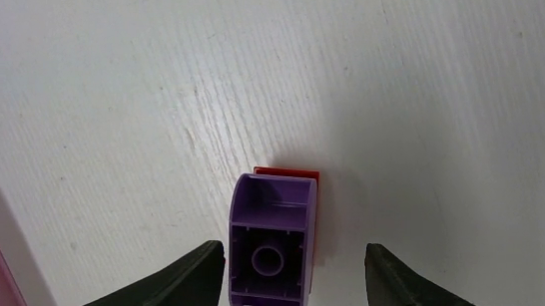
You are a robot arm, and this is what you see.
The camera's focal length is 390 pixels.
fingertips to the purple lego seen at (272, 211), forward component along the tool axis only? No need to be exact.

2 centimetres.

